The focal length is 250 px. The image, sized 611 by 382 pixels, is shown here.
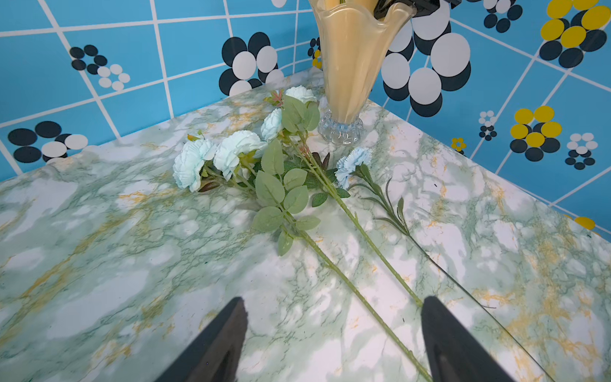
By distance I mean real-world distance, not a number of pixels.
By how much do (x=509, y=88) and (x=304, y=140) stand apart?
39.4cm

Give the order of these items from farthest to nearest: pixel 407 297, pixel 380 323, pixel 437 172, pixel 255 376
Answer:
pixel 437 172
pixel 407 297
pixel 380 323
pixel 255 376

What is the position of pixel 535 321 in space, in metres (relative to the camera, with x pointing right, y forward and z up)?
(0.282, 0.292, -0.150)

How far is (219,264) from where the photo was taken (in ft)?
1.065

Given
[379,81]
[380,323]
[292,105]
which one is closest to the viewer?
[380,323]

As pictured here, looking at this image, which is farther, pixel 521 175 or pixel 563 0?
pixel 521 175

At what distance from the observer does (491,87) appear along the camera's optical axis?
0.436 meters

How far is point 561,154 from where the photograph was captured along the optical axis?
1.339 ft

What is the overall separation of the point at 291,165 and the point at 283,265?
138mm

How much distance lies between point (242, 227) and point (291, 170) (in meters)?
0.102

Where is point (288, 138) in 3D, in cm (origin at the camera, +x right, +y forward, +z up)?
(-2.6, 41.7, 8.5)

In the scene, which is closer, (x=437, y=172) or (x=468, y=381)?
(x=468, y=381)

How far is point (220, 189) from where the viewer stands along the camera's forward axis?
1.294 ft

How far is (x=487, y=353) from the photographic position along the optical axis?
0.237 ft

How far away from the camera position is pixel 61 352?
270 mm

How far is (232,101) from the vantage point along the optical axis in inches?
21.10

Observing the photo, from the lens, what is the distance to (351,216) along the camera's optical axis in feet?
1.160

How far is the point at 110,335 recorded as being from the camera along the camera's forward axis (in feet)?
0.913

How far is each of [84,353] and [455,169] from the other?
553 millimetres

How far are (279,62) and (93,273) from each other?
0.491m

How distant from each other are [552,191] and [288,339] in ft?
1.795

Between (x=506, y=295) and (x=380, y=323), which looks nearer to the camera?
(x=380, y=323)

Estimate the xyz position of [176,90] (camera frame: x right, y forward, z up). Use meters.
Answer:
(-0.234, 0.467, 0.175)
